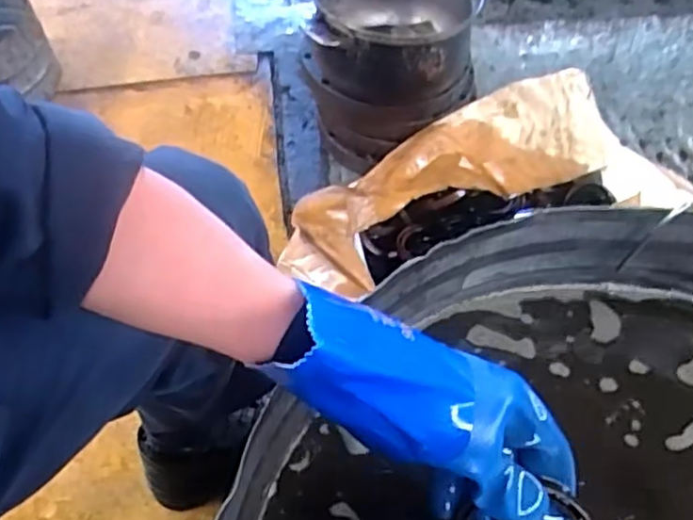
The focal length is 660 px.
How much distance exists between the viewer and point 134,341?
0.44m

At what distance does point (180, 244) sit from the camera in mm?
363

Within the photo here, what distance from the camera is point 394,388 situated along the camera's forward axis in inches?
13.60

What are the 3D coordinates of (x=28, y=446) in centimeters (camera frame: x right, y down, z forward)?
(-20.7, 12.2, 42.8)

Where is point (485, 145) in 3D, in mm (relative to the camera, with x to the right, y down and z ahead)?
(196, -161, 940)

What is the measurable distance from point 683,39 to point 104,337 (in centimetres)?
114.6

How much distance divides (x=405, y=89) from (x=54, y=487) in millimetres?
666

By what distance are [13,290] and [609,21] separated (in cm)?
114.3

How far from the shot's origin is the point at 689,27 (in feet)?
3.89

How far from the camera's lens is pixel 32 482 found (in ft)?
1.46

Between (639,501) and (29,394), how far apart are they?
427mm

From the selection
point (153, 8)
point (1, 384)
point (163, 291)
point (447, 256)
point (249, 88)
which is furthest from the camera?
point (153, 8)

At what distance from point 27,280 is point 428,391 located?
217 millimetres

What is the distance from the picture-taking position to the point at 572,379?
539 millimetres

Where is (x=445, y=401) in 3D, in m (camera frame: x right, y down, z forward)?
(0.055, 0.078, 0.365)

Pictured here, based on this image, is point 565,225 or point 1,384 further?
point 565,225

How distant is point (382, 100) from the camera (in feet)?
2.98

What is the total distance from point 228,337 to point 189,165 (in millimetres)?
137

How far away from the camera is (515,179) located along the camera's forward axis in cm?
91.9

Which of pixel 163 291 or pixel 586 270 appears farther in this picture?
pixel 586 270

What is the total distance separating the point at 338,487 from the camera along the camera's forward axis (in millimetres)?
486

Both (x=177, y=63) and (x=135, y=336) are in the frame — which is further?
(x=177, y=63)

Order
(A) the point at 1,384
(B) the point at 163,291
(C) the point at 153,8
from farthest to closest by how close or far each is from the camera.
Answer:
1. (C) the point at 153,8
2. (A) the point at 1,384
3. (B) the point at 163,291
